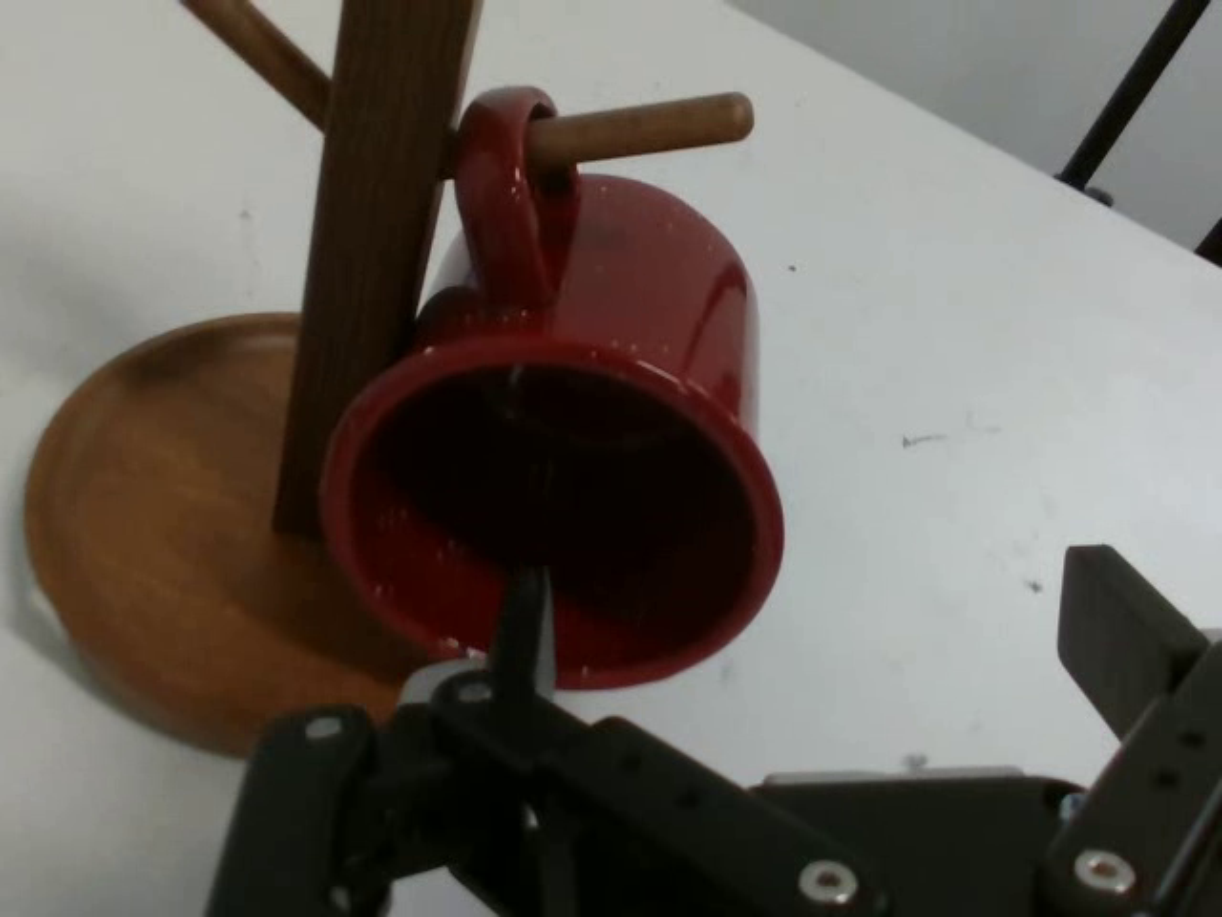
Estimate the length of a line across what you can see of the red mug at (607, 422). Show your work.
True size ≈ 7.9 cm
Opposite edges: (411, 342), (775, 490)
Apparent size = √((775 − 411)² + (490 − 342)²) = 393 px
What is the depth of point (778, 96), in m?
0.61
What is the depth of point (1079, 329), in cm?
54.4
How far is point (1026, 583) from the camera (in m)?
0.41
